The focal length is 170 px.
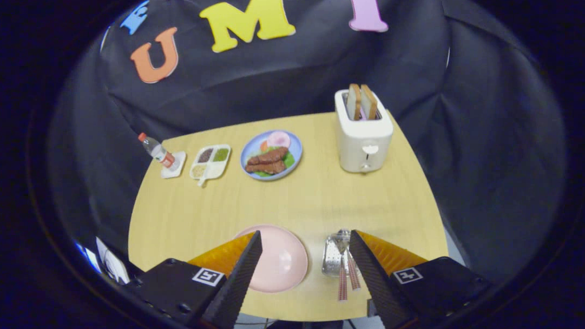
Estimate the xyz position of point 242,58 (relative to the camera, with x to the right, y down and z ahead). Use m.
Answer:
(-0.203, -0.457, 0.525)

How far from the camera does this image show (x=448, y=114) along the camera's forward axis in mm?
561

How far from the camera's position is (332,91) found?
26.24 inches

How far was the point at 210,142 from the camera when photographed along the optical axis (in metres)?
0.655

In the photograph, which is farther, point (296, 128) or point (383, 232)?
point (296, 128)

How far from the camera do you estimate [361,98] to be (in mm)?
406

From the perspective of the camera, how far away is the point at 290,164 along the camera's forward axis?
50.1 centimetres

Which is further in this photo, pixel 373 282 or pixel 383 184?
pixel 383 184

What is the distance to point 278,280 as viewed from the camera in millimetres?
309

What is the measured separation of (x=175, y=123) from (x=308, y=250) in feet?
2.987

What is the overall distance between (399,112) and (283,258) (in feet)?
2.893

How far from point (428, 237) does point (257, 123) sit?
73.2cm

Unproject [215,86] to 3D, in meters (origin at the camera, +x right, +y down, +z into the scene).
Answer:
(-0.339, -0.374, 0.616)

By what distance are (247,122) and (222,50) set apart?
410 mm

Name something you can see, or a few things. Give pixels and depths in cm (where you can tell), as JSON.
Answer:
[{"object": "smooth pink plate", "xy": [278, 260], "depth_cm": 34.5}, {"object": "perforated metal holder", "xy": [336, 254]}]

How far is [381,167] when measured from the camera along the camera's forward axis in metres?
0.456

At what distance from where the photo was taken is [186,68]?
51.7cm

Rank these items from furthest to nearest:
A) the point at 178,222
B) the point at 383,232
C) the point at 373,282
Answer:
the point at 178,222, the point at 383,232, the point at 373,282
